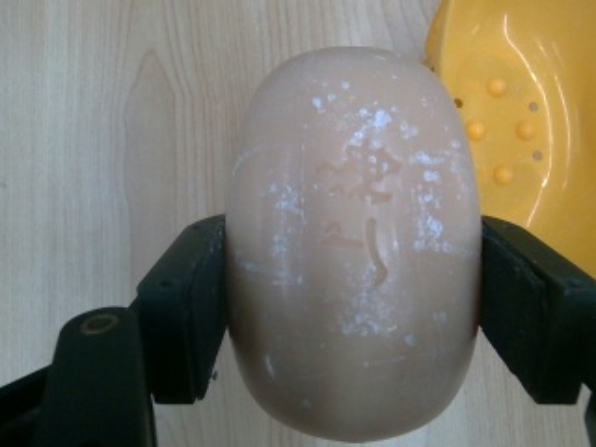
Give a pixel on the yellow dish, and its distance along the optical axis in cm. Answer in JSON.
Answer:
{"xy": [567, 120], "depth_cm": 15.1}

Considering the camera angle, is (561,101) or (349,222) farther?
(561,101)

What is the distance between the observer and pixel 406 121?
79 millimetres

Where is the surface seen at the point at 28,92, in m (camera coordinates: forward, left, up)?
(0.184, 0.119, 0.058)

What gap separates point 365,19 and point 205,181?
0.345 ft

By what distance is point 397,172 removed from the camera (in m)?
0.075

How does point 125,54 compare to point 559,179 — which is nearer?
point 559,179

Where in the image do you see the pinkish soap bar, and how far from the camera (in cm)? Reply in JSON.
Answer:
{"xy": [352, 243], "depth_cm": 7.3}

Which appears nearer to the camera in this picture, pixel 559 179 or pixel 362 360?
pixel 362 360

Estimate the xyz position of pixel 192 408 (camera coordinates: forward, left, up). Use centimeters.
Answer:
(16.9, 4.3, -7.7)

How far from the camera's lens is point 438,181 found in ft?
0.252

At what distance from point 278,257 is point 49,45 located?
17.7 centimetres

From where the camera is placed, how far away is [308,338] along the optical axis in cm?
7.4

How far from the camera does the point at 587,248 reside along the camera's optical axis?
5.24 inches

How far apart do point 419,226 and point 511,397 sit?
0.460 ft

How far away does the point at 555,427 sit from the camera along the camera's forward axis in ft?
0.554

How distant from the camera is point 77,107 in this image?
0.600 feet

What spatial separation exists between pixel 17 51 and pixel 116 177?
0.242ft

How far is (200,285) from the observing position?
0.236ft
